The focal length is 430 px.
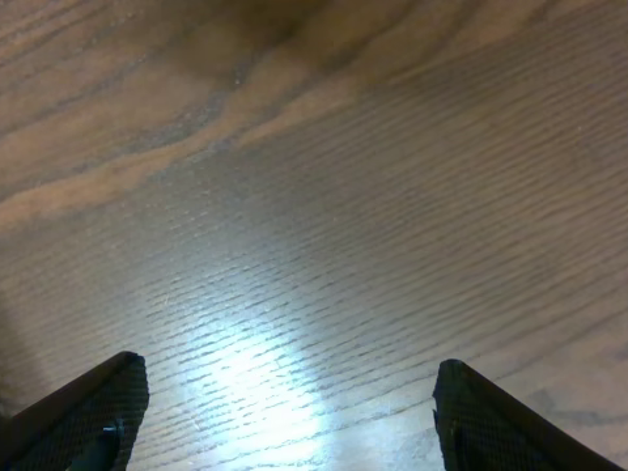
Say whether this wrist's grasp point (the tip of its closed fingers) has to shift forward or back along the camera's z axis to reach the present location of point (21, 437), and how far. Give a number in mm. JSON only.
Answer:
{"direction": "back", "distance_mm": 40}

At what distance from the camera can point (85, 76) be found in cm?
18.8

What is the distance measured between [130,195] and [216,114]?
0.189 ft

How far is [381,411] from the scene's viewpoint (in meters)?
0.236

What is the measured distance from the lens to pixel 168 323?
0.711ft

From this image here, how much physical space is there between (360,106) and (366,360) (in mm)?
130

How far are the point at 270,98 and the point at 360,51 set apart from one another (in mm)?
46

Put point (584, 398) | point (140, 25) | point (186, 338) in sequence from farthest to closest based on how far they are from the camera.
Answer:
point (584, 398)
point (186, 338)
point (140, 25)

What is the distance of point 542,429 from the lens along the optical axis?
2.56 inches

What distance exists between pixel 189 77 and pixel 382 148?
0.314 ft

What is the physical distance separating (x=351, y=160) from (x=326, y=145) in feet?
0.045

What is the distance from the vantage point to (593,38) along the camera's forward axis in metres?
0.198

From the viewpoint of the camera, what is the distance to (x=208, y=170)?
20.1 cm

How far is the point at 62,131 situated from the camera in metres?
0.193

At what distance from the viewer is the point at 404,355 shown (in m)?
0.229

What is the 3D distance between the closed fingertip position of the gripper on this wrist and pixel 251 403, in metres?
0.150

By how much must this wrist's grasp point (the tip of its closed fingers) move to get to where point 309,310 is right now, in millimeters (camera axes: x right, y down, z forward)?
(3, 4, 125)

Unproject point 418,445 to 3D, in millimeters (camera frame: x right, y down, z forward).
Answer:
(58, 118, 242)

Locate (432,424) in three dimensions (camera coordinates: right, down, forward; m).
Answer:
(0.065, 0.105, 0.239)

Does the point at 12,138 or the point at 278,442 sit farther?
the point at 278,442

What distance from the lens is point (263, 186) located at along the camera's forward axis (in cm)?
20.4

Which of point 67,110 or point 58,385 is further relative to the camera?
point 58,385

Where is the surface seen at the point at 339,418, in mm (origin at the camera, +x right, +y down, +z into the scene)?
(14, 100, 235)

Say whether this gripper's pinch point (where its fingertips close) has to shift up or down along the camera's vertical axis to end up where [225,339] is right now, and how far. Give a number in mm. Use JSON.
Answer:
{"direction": "down", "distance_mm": 20}

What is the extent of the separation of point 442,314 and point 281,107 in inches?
5.21

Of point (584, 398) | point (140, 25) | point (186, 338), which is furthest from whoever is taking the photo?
point (584, 398)
